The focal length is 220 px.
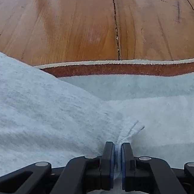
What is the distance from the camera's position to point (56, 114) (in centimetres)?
17.6

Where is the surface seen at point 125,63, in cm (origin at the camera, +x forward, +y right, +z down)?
(27.5, 3.5, -4.1)

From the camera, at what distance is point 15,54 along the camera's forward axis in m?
0.317

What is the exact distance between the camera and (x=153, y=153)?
19.8cm

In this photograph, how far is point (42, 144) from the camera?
163 mm

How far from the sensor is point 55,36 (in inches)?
13.05

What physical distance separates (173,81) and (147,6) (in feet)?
0.578

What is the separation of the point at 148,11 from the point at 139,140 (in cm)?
23.3

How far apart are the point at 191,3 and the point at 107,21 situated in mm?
162

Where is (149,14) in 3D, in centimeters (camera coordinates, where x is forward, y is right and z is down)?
(34.2, 8.3, -13.4)

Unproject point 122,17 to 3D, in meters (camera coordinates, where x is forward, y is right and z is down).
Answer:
(0.341, 0.039, -0.125)

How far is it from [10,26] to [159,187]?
38.2cm

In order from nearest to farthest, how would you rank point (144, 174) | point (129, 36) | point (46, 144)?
point (144, 174)
point (46, 144)
point (129, 36)

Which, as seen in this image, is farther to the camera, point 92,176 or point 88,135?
point 88,135

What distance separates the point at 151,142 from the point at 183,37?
0.173 meters

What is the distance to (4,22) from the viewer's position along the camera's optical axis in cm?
38.7

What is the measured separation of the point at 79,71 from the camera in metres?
0.275

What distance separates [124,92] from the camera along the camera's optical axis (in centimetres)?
24.7

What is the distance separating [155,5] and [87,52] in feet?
0.529

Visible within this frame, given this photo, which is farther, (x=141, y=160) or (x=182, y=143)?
(x=182, y=143)

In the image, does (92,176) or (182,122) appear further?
(182,122)

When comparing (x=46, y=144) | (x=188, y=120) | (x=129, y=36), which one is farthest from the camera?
(x=129, y=36)

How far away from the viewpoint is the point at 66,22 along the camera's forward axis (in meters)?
0.351
